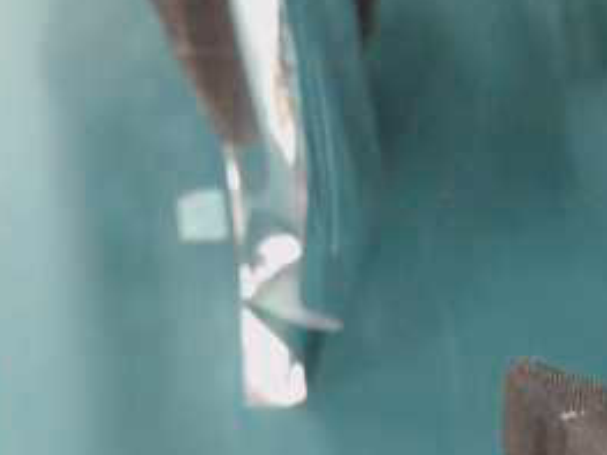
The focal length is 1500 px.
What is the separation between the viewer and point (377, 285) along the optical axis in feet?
1.285

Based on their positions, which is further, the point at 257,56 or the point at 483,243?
the point at 483,243

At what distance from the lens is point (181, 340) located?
0.385 m

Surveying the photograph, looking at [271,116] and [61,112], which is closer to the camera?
[271,116]

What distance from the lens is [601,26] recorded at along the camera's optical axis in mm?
413

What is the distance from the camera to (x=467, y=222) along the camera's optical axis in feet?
1.304

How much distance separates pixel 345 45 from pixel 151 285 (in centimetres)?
12.6

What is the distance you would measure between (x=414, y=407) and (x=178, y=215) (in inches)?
3.10

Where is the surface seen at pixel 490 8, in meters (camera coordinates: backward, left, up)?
(-0.413, -0.050, 0.059)

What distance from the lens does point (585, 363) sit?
1.278ft

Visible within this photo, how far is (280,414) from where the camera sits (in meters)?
0.381

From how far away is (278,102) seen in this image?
0.276 metres

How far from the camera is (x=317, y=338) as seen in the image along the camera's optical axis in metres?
0.387

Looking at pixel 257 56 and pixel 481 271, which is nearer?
pixel 257 56

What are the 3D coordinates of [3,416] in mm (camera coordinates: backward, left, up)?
(-377, 76, -48)

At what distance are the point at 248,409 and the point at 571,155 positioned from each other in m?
0.110

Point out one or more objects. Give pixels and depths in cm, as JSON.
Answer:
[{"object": "bag", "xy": [282, 158], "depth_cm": 27.7}]

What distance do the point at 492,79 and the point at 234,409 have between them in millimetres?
113
